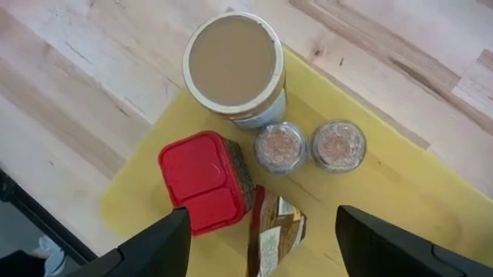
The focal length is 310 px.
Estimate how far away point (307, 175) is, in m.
0.279
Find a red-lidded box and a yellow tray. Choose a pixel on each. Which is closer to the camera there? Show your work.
Red-lidded box: pixel (197, 180), depth: about 21.0 cm
Yellow tray: pixel (434, 216), depth: about 26.0 cm
Depths: 21.0 < 26.0
Closer to the camera: red-lidded box
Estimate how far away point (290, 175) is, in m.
0.281
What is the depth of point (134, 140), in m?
0.308
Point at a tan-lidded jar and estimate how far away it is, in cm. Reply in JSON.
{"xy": [234, 65], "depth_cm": 17.7}
